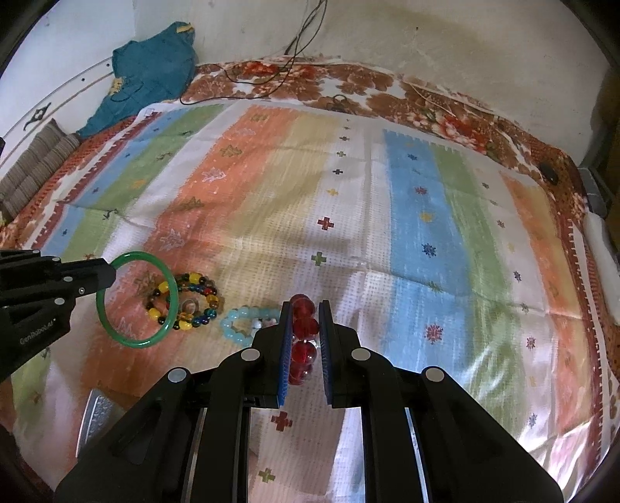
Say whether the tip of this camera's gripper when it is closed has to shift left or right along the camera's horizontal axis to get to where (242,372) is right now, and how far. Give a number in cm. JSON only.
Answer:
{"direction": "left", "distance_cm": 2.2}

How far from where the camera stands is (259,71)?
0.623 m

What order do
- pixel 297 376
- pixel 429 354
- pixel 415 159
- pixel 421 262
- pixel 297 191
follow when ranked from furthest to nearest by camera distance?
1. pixel 415 159
2. pixel 297 191
3. pixel 421 262
4. pixel 429 354
5. pixel 297 376

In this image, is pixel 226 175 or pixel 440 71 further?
pixel 440 71

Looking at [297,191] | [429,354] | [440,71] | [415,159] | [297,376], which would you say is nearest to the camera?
[297,376]

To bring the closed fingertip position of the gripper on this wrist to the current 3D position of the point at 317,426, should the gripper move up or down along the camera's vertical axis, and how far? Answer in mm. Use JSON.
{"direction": "down", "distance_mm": 113}

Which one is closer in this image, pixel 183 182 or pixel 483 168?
pixel 183 182

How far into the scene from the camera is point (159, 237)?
0.270m

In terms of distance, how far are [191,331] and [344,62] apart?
860 mm

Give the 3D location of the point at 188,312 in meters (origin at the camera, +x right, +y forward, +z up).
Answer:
(-0.128, 0.223, -0.063)

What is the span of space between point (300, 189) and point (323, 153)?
108 millimetres

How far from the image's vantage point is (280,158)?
37.0 centimetres

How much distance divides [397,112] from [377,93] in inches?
3.73

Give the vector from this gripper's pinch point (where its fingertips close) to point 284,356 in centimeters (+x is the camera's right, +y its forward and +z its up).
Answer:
(-1.0, -5.2, 0.1)

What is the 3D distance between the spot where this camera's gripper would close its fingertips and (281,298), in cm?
11.3

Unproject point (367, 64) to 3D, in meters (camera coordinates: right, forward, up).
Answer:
(0.196, 0.600, 0.636)

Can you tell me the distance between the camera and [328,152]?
1.277 feet

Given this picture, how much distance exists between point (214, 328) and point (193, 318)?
2.4 centimetres

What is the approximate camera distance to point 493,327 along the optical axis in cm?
22.4

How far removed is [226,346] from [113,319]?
14.8 centimetres

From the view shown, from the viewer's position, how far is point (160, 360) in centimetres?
19.0

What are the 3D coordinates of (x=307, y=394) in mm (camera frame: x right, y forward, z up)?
(-2, 186, -125)

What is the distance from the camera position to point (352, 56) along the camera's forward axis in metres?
0.600

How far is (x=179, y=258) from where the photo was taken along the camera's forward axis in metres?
0.258

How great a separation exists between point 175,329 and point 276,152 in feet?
1.038

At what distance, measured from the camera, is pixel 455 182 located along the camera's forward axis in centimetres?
39.0
